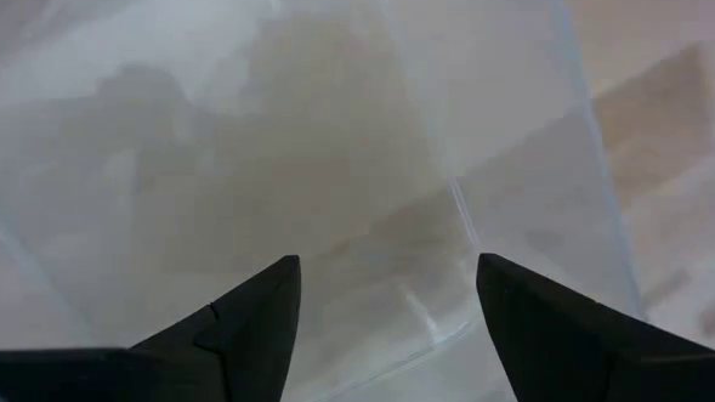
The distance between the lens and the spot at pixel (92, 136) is 11 centimeters.
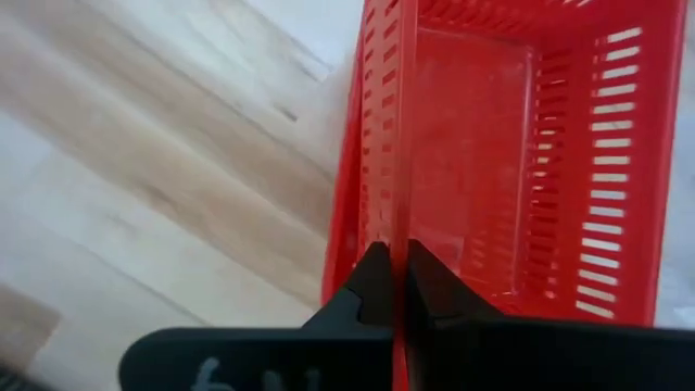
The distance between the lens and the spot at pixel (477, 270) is 20 centimeters.
